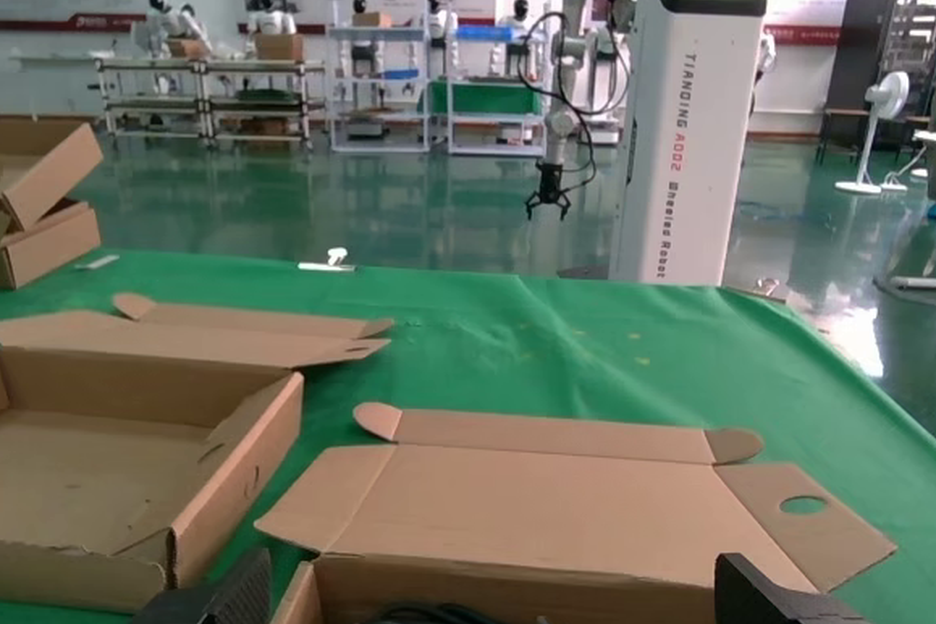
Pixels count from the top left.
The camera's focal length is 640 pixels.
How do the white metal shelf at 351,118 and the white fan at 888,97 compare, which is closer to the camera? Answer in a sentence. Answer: That's the white fan.
